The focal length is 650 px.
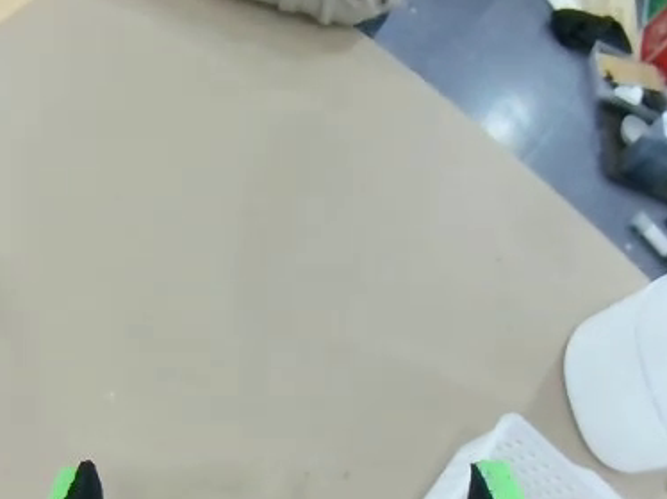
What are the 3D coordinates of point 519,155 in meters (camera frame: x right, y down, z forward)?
(0.511, -0.260, 1.721)

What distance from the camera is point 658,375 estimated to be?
37.4 centimetres

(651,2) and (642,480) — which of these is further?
(651,2)

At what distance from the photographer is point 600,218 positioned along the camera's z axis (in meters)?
1.723

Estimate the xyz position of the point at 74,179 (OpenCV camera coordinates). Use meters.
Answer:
(-0.185, -0.053, 0.438)

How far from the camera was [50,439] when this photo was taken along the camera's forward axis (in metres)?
0.368

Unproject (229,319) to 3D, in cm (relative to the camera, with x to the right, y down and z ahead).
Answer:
(-7.0, 4.7, 42.8)

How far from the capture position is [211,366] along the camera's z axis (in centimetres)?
41.3

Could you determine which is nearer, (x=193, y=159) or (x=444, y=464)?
(x=444, y=464)

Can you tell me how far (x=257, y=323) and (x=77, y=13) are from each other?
0.307 m

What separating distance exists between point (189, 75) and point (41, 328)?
0.229 metres

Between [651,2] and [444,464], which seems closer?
[444,464]

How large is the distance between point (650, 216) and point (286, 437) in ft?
5.549

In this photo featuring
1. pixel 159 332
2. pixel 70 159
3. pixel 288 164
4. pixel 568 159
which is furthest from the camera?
pixel 568 159

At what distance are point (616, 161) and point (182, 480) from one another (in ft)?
5.738

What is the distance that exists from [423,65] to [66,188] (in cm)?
147.2

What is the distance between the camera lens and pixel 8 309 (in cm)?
39.1

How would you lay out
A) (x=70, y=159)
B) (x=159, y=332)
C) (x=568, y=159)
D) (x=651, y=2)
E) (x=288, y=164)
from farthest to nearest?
(x=651, y=2)
(x=568, y=159)
(x=288, y=164)
(x=70, y=159)
(x=159, y=332)

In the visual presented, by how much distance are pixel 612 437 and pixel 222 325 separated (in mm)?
291

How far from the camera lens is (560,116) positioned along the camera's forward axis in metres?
1.829

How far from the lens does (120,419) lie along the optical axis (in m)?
0.385

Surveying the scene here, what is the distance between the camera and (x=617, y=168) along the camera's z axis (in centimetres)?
177.4

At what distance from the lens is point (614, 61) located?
1.874 m
